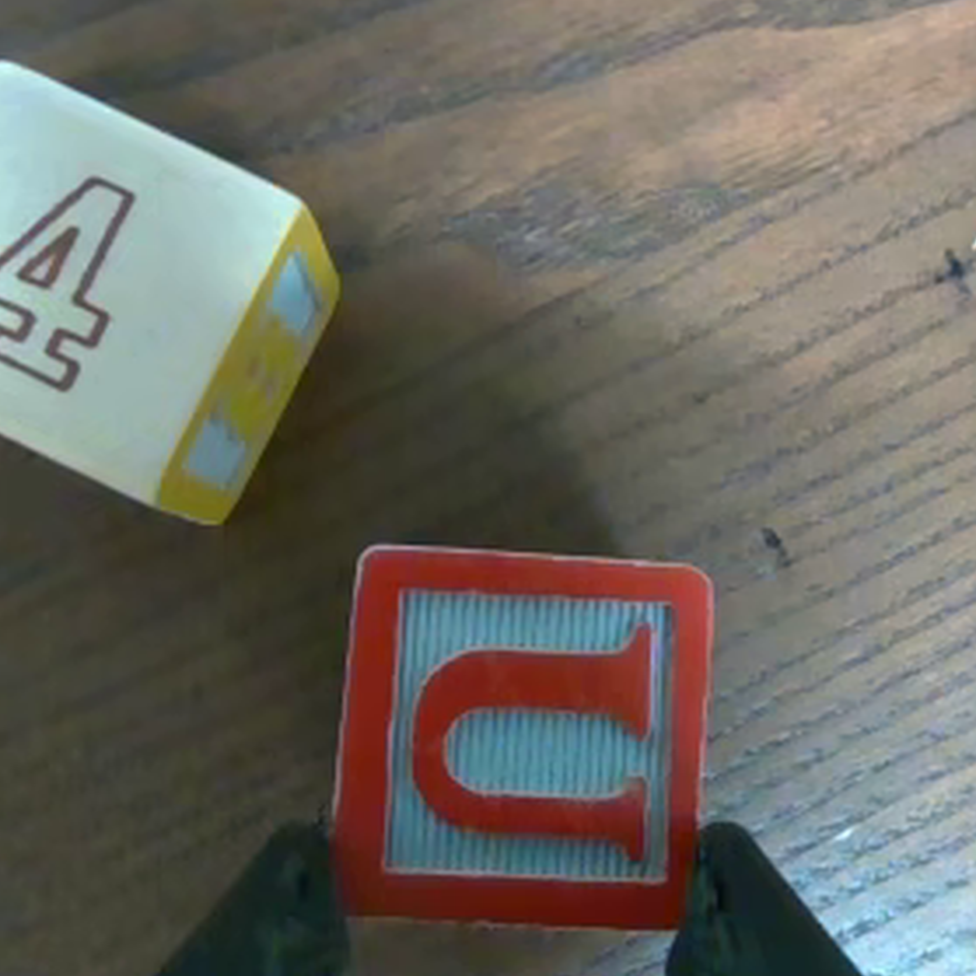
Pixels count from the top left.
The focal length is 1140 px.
Of the two ends of the x-interval covering the red-edged block at (522,711) and the pale cream block at (103,288), which, left or right, is set by the red-edged block at (522,711)?
Right.
If I flick the pale cream block at (103,288) sideways toward whichever left-or-right border of the image is farthest, does it go left or right?
Right.
